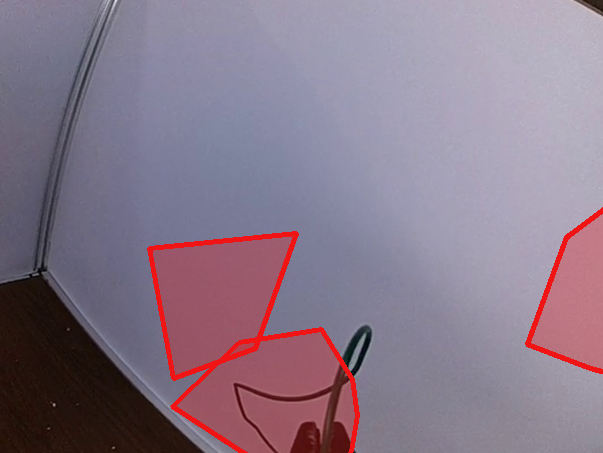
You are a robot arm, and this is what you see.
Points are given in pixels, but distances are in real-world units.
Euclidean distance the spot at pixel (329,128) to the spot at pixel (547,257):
328mm
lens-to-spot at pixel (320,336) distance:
548mm
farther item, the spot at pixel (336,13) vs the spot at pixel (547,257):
the spot at pixel (336,13)
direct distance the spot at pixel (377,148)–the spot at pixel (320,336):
275mm
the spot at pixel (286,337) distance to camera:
572mm
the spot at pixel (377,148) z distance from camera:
485mm
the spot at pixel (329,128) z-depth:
510mm
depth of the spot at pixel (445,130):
445mm
